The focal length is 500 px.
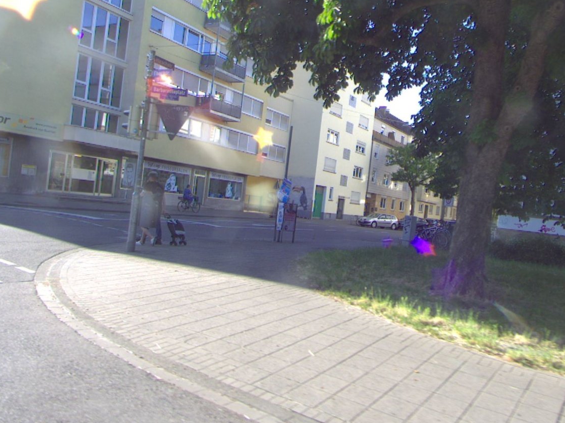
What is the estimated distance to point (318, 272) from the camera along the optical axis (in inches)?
357

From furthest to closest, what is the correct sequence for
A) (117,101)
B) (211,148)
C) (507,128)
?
(211,148) → (117,101) → (507,128)

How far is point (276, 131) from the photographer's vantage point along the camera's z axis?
4788 cm

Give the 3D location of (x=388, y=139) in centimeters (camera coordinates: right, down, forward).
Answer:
(1343, -881, 6181)

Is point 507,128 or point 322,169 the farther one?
point 322,169

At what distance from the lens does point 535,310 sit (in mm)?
7636

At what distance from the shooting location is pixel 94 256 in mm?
9493

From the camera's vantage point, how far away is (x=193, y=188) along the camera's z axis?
39199mm

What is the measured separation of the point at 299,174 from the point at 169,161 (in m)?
15.5

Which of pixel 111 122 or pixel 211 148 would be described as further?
pixel 211 148

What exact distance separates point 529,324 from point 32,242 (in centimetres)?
948

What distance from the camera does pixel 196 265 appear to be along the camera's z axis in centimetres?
924

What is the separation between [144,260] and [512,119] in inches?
270

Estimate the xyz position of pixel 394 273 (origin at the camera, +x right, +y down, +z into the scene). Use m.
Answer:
(2.44, 1.28, 10.59)

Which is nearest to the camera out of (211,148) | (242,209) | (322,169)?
(211,148)

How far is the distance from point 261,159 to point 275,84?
34.7m

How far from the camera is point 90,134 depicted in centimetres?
2907

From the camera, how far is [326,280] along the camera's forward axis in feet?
27.1

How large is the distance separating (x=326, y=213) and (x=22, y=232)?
1569 inches

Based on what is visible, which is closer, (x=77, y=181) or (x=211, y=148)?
(x=77, y=181)

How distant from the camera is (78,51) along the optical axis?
1191 inches

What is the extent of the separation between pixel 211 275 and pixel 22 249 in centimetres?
390

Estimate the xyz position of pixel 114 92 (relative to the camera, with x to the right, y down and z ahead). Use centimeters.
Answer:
(-1087, -751, 3331)
